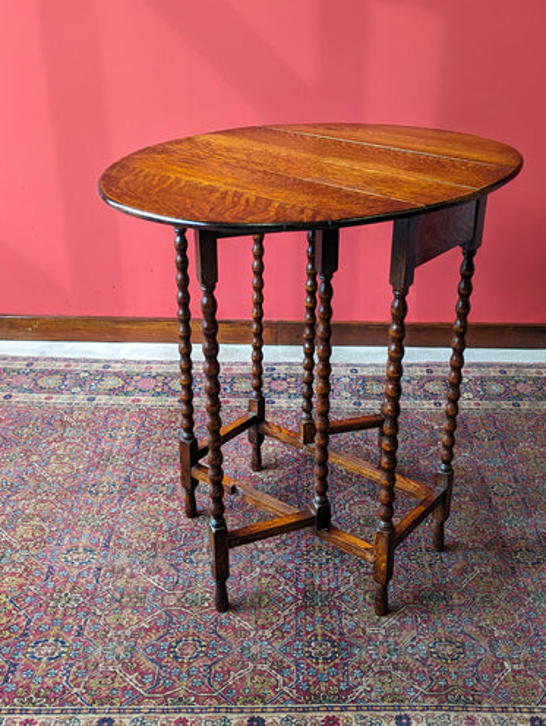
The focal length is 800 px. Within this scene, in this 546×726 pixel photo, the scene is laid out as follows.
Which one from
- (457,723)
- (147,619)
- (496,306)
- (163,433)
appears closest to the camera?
(457,723)

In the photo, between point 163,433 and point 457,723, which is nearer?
point 457,723

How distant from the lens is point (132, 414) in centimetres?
284

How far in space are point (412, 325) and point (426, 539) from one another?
1272 millimetres

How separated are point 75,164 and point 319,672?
2.15m

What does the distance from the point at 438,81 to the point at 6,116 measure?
1.64 m

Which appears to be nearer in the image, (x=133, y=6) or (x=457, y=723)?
(x=457, y=723)

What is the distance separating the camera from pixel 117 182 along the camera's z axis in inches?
66.8

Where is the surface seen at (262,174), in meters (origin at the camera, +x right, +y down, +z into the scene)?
(-0.02, -0.41, 1.73)

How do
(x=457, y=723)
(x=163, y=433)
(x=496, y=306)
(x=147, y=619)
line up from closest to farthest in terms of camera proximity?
1. (x=457, y=723)
2. (x=147, y=619)
3. (x=163, y=433)
4. (x=496, y=306)

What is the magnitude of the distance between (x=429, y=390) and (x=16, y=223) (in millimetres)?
1754

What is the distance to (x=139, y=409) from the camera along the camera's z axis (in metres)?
2.87

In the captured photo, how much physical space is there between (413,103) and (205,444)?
4.99ft

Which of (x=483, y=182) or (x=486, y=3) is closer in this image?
(x=483, y=182)

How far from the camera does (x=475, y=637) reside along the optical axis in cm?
189

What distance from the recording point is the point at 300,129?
2189mm

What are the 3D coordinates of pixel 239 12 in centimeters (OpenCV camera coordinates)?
(-12, -127, 288)

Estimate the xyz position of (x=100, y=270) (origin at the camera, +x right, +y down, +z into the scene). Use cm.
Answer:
(-70, -38, 329)

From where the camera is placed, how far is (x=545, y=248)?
10.3ft

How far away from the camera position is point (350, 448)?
8.65 feet

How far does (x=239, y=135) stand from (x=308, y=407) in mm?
857

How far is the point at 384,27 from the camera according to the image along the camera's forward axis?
2871 mm

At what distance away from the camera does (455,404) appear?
2.02m
